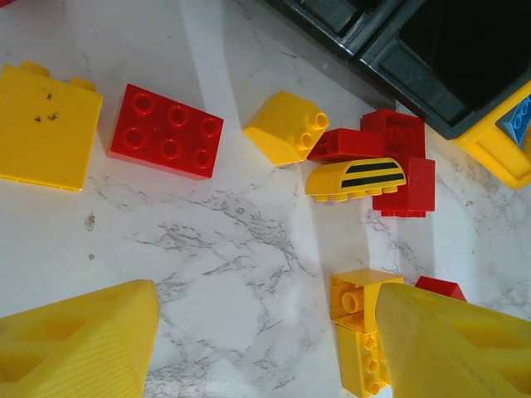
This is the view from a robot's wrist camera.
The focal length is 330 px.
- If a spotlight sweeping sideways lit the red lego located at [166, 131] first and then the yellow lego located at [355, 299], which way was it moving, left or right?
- Right
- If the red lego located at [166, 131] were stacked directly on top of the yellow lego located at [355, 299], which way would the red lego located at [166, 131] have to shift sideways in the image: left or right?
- Right
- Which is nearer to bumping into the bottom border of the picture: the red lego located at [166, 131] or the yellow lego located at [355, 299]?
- The yellow lego
